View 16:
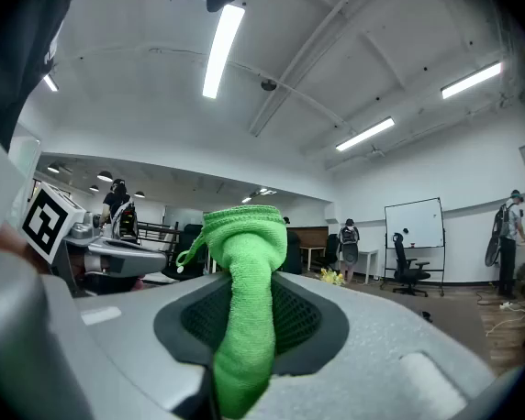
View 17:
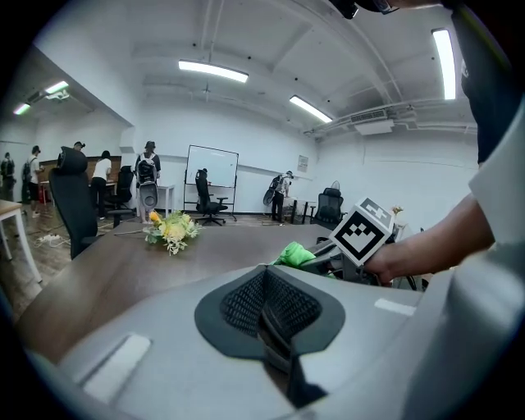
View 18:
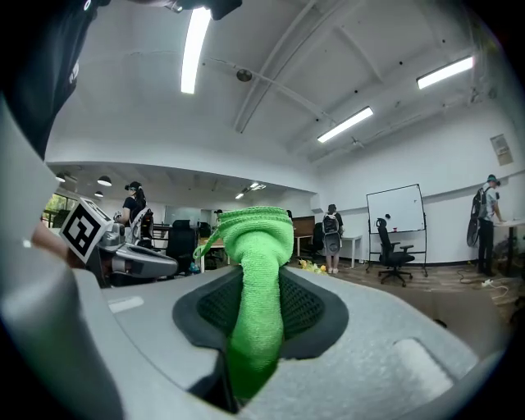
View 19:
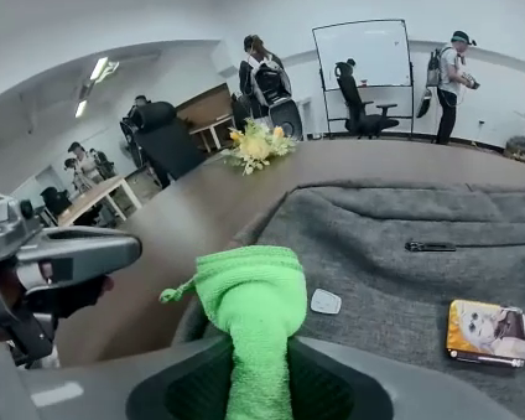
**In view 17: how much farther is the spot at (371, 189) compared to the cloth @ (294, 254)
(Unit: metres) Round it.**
By about 2.3m.

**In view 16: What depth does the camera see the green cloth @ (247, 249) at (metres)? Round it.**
Somewhere near 0.1m.

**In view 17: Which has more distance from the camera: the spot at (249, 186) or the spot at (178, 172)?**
The spot at (249, 186) lies farther out.

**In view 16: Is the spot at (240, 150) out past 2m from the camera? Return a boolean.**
True

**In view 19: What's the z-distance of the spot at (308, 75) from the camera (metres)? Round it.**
Its depth is about 2.7m.

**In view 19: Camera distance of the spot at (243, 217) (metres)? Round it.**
I'd say 0.3m.

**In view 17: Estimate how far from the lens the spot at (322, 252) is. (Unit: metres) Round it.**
Depth: 0.3m.

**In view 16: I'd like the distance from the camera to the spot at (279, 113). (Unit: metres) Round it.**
That's 2.4m.

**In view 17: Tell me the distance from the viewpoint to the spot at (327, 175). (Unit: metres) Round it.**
Close to 3.9m.

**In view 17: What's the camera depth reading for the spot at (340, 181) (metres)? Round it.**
Somewhere near 3.4m.

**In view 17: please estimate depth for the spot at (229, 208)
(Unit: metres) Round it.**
3.2m.

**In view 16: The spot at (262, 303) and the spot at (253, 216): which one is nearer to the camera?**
The spot at (262, 303), I think.

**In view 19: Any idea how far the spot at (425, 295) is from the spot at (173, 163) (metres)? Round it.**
That's roughly 1.3m.

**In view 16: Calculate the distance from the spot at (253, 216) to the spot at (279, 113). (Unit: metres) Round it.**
3.0m or so.

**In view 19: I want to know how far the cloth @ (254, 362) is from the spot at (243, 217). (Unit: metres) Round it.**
Straight line: 0.3m.

